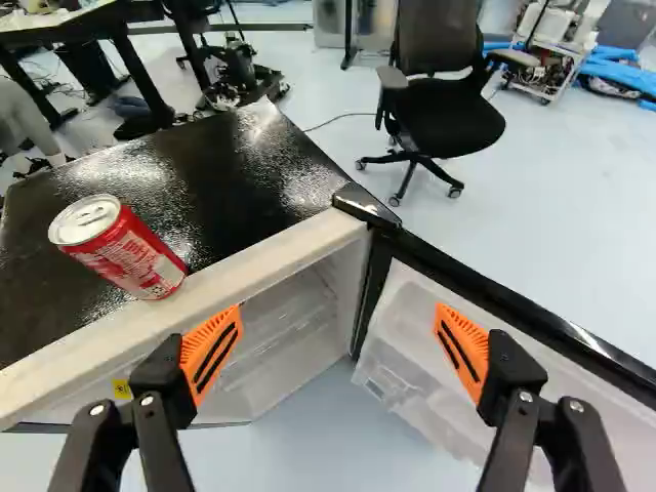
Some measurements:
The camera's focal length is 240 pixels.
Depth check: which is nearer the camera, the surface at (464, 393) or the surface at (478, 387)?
surface at (478, 387)
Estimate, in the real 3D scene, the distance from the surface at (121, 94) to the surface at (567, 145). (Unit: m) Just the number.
3.99
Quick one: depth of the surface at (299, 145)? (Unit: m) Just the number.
0.42
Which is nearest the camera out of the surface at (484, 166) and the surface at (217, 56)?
surface at (484, 166)
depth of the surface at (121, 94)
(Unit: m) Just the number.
2.37
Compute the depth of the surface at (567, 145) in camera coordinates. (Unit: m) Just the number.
1.80
